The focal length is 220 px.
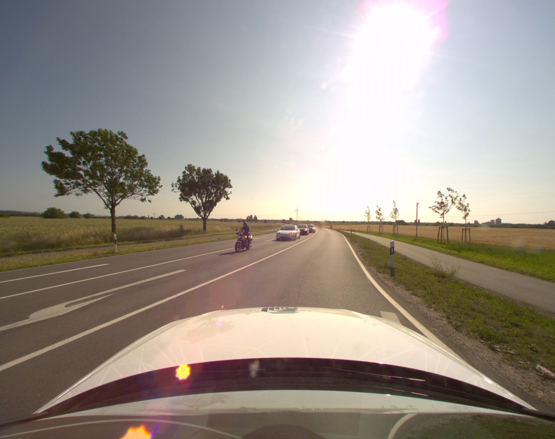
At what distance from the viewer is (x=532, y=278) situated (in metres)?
7.57

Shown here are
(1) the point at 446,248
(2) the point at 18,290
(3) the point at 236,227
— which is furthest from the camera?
(3) the point at 236,227

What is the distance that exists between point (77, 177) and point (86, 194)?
459 centimetres

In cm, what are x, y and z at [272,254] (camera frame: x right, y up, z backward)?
(-25, -173, -1126)

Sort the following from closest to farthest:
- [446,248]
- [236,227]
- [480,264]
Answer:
[480,264], [446,248], [236,227]

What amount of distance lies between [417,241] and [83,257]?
26.2 m

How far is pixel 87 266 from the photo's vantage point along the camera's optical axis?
313 inches

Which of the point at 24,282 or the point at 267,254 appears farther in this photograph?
the point at 267,254

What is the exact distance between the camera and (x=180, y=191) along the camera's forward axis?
33.2 m

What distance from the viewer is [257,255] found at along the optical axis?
35.4 ft

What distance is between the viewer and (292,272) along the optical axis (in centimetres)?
694

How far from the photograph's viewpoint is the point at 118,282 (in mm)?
5645

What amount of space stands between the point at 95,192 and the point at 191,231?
13.1 meters

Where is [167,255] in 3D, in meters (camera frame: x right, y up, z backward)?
(-5.27, -1.72, -10.63)

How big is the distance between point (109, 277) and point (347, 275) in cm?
676

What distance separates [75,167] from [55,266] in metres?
13.7

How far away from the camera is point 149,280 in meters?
5.87

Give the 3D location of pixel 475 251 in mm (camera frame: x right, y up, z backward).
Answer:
(13326, -2130, -15054)

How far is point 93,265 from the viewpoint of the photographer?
8.33m

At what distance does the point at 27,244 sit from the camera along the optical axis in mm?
14663

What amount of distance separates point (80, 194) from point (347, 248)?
938 inches

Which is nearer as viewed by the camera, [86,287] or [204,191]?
[86,287]
